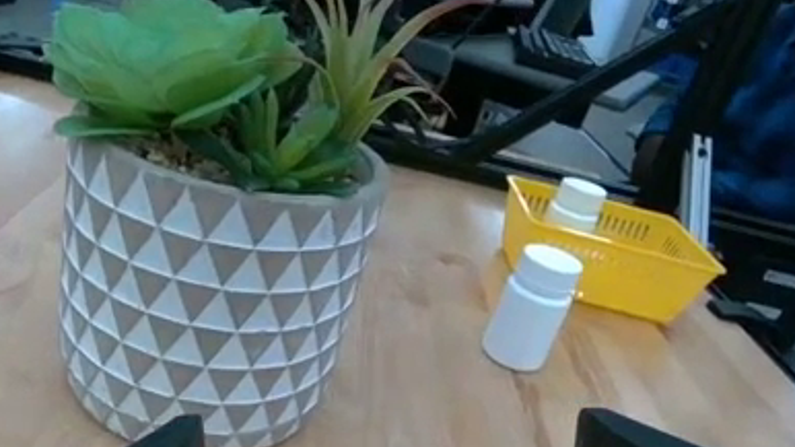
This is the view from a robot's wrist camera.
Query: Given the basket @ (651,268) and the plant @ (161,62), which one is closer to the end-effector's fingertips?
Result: the plant
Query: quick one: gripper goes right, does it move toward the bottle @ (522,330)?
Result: yes
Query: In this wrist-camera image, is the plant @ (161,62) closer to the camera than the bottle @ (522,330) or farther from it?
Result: closer
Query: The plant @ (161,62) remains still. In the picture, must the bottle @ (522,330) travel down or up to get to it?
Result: up
